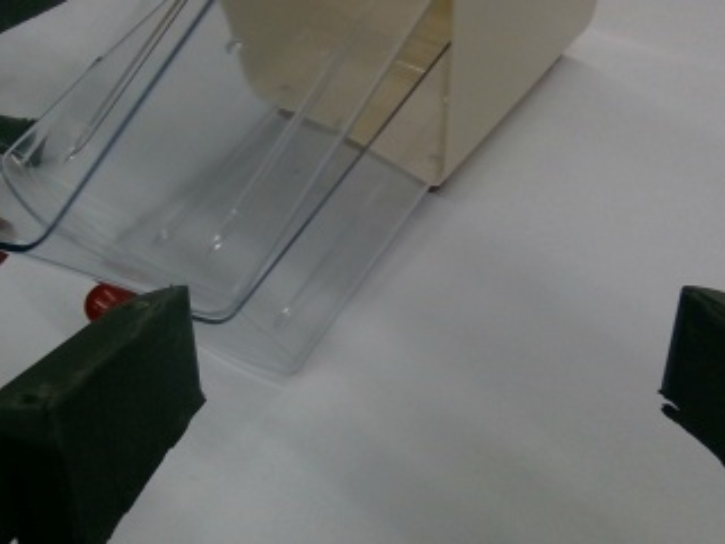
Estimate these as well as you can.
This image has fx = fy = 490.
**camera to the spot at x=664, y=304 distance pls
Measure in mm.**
The spot at x=664, y=304 sits about 192 mm away.

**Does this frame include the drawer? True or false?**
true

